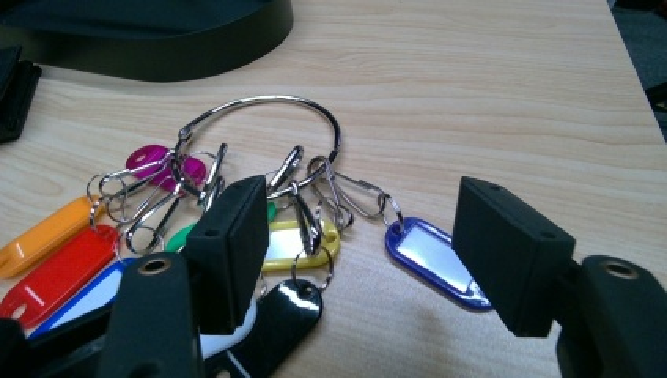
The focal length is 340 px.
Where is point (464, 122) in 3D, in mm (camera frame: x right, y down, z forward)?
(71, -36, 184)

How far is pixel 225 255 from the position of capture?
68 mm

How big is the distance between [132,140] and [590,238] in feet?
0.744

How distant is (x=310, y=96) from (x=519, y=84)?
12.5cm

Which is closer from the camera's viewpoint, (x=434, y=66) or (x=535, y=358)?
(x=535, y=358)

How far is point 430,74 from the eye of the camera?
0.215 metres

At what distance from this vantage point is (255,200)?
8.8 centimetres

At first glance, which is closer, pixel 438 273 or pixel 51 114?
pixel 438 273

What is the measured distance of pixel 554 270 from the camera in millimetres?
68

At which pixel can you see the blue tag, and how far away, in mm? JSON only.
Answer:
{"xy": [436, 260], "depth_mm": 128}

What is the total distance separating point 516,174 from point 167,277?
0.152 meters

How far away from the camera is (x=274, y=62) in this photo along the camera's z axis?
236mm

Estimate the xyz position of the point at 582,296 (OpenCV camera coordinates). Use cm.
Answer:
(4.5, 2.0, 6.1)

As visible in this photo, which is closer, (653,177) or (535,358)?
(535,358)

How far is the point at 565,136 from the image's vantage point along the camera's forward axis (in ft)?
0.566

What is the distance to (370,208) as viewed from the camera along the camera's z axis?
0.490ft

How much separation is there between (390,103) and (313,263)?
0.112 metres

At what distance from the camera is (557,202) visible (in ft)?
0.481

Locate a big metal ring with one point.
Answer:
[263, 118]
